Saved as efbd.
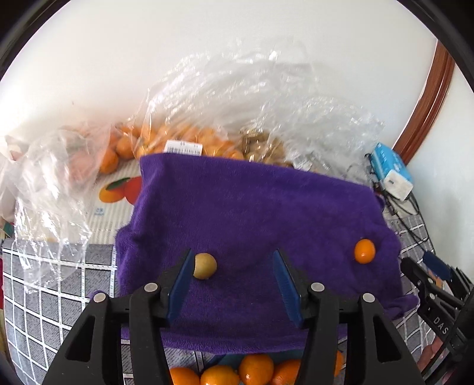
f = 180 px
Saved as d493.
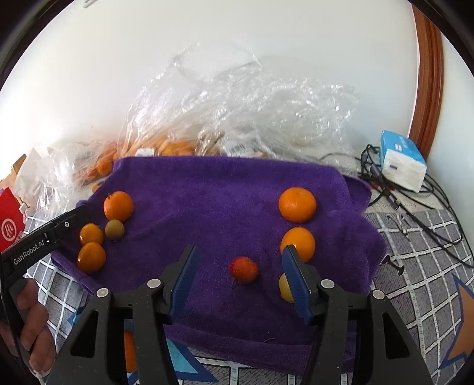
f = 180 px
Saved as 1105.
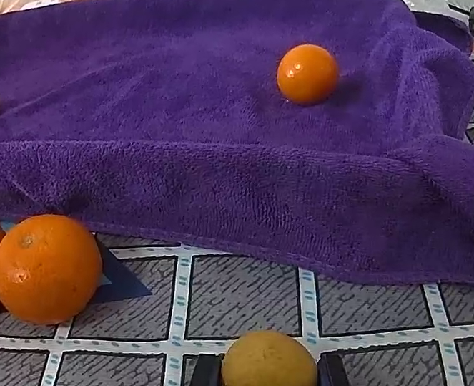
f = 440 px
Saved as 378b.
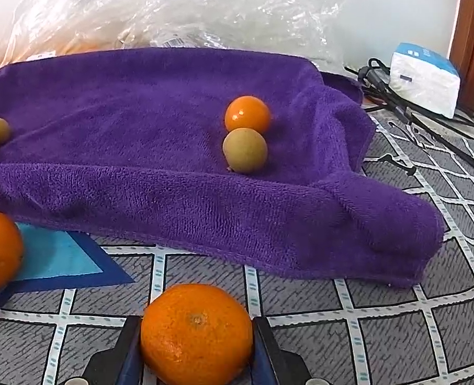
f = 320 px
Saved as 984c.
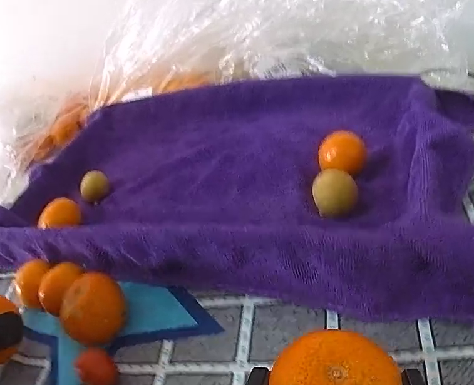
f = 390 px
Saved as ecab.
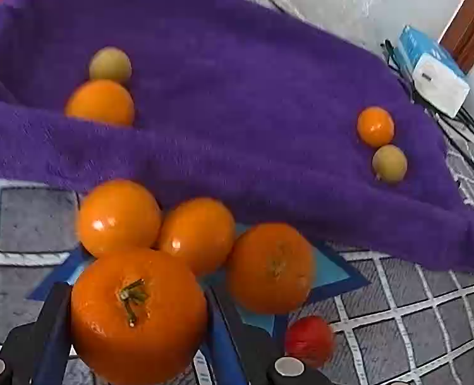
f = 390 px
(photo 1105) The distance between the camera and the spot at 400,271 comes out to 13.7 centimeters.
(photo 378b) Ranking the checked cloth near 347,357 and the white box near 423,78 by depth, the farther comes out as the white box.
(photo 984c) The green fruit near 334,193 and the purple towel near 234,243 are 6.7 centimeters apart.
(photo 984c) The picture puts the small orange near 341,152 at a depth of 23.6 centimeters.
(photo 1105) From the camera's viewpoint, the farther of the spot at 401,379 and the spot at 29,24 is the spot at 29,24.
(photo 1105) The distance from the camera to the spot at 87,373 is 12.5 centimeters.
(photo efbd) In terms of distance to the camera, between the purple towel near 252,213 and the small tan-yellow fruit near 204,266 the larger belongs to the purple towel.
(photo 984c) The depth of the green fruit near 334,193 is 21.2 centimeters.
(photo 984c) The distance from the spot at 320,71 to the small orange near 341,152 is 15.3 centimeters.
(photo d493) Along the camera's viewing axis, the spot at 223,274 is 15.1 centimeters out.
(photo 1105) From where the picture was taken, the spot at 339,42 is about 27.3 centimeters away.
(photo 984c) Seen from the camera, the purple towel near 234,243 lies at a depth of 18.4 centimeters.
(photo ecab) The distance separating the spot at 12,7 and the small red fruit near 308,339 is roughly 22.9 centimeters.
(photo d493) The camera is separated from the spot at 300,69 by 26.6 centimeters.
